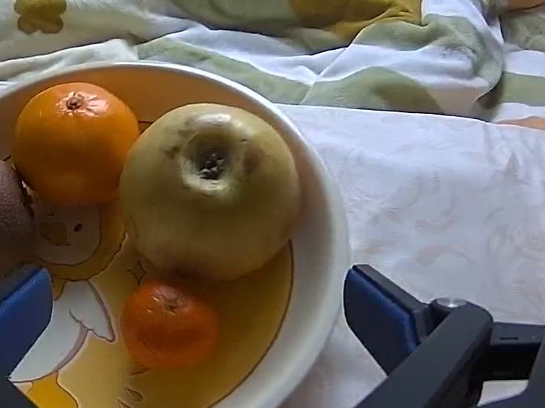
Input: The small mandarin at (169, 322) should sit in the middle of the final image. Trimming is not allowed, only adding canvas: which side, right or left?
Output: left
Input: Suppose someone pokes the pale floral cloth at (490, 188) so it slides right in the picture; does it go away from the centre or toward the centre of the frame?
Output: away from the centre
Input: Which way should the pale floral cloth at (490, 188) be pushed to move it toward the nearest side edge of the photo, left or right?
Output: right
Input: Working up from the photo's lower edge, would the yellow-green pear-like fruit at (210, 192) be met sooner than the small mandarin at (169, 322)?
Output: no
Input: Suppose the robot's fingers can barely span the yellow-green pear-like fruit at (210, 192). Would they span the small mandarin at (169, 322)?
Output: yes
